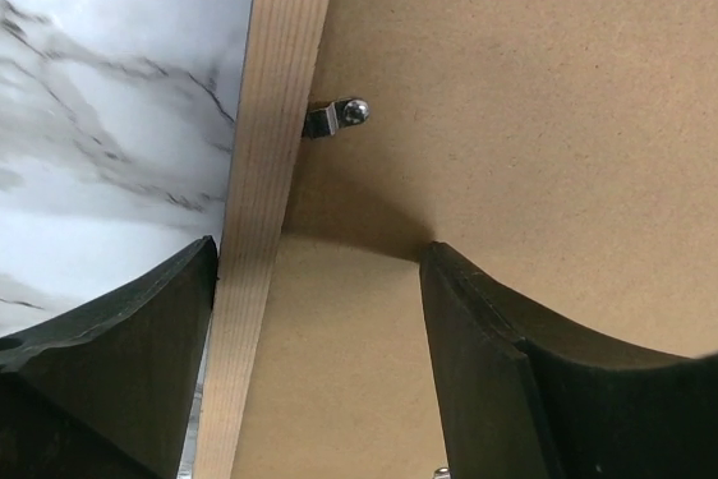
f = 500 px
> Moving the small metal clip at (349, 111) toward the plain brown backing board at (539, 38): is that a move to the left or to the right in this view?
right
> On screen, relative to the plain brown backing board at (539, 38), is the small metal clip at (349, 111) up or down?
down
